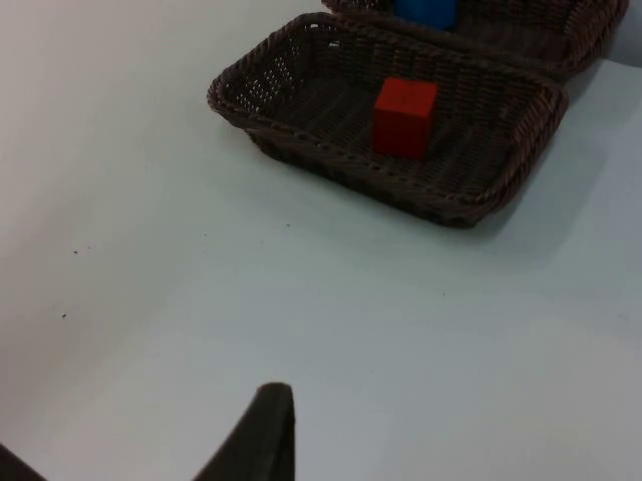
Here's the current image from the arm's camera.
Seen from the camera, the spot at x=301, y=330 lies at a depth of 46.2 centimetres.
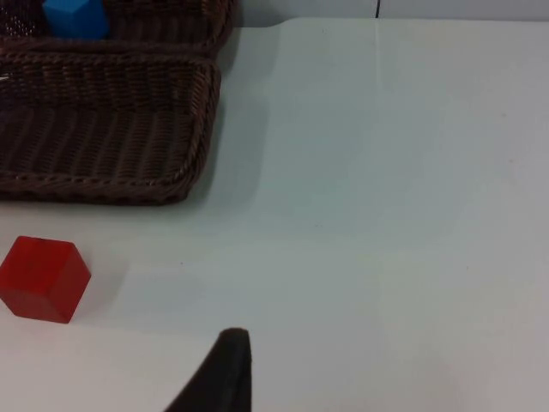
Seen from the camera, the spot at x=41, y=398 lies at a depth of 39.3 centimetres.
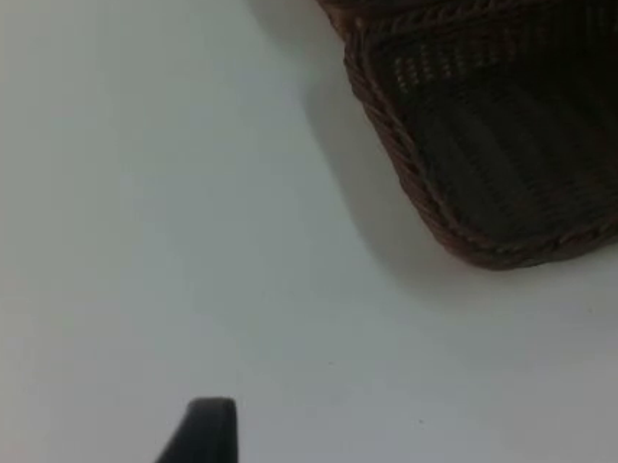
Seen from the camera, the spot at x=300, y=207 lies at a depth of 55.9 centimetres.
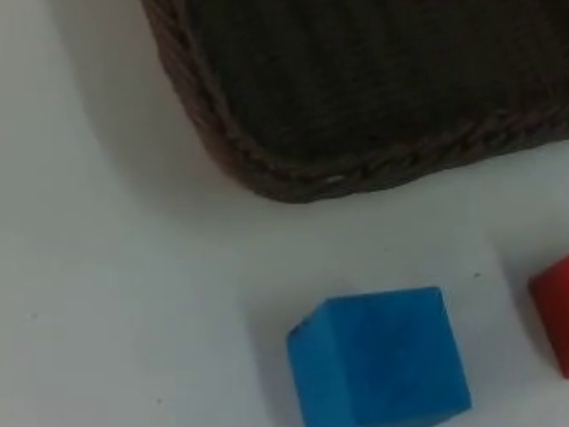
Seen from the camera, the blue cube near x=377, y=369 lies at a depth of 38.7 centimetres.
